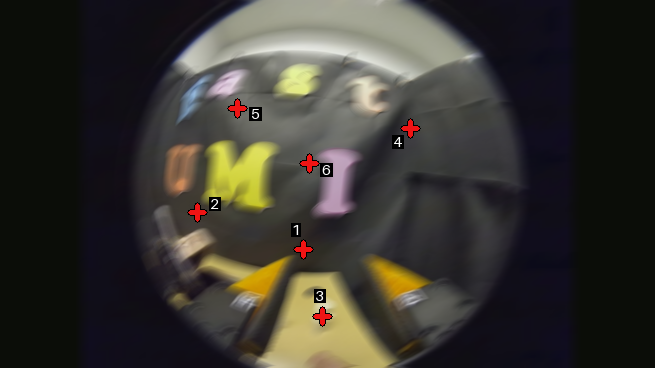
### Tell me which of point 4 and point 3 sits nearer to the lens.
Point 3.

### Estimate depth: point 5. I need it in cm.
62.8 cm.

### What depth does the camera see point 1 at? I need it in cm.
76.4 cm.

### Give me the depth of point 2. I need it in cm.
64.4 cm.

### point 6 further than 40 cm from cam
Yes.

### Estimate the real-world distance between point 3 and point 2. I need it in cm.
74.6 cm.

